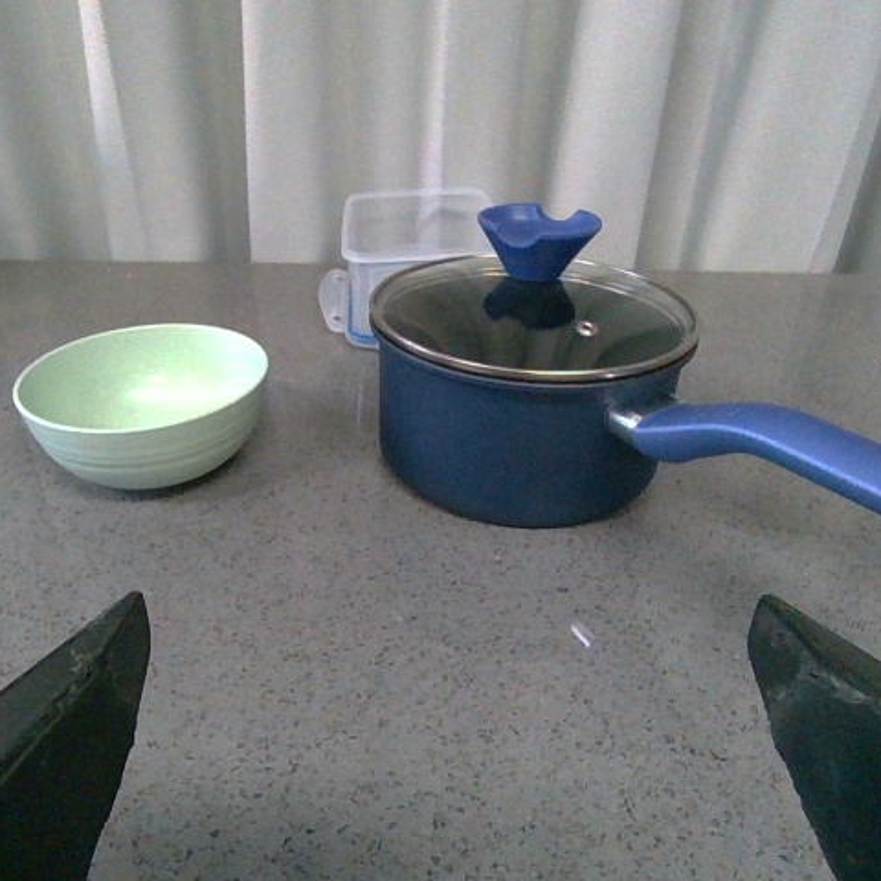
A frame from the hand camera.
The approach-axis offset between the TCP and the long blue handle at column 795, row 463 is six inches.
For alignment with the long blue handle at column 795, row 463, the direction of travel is right.
